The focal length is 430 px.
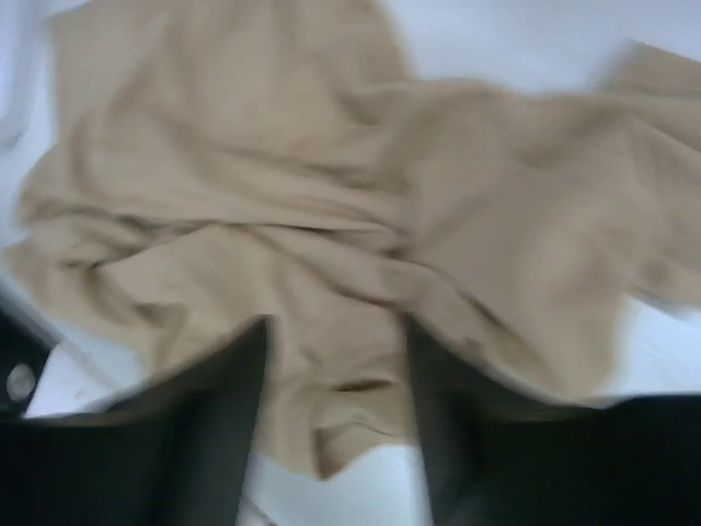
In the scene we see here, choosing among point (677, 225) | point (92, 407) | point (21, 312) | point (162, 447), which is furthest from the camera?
point (21, 312)

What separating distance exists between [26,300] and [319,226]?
0.321 m

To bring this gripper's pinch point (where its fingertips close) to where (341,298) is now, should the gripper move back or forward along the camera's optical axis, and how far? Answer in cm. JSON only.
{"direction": "forward", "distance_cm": 13.3}

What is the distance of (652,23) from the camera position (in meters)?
0.232

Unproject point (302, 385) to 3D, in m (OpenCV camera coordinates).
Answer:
(-0.035, 0.084, 0.305)

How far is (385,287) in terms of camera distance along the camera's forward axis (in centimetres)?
27.9

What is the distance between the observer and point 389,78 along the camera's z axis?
274 mm

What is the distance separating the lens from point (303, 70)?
0.986 feet

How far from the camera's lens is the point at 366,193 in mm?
267

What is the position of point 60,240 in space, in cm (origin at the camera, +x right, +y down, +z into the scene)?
(-21.7, -1.9, 31.8)

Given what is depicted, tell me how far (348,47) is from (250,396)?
250mm

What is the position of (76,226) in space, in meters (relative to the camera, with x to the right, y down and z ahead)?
(-0.206, -0.030, 0.319)

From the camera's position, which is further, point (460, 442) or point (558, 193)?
point (558, 193)

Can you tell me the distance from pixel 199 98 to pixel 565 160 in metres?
0.263

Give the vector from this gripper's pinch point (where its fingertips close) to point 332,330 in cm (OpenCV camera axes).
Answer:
(-0.8, 2.4, 14.3)

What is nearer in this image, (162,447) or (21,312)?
(162,447)

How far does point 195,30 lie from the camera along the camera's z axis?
32.5 cm

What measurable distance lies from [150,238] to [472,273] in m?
0.234

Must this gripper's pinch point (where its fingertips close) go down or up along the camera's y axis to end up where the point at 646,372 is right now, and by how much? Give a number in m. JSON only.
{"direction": "down", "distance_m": 0.038}

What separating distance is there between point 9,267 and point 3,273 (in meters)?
0.116

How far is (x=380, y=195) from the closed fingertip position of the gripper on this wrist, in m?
0.129

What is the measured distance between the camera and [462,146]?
9.65 inches

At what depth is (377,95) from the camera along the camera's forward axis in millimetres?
262

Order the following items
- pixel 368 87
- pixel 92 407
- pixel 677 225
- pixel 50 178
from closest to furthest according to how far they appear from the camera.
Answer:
pixel 677 225
pixel 368 87
pixel 50 178
pixel 92 407

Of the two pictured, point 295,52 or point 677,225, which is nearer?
point 677,225

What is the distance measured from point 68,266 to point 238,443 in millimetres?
300

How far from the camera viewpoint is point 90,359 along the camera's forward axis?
0.379 m
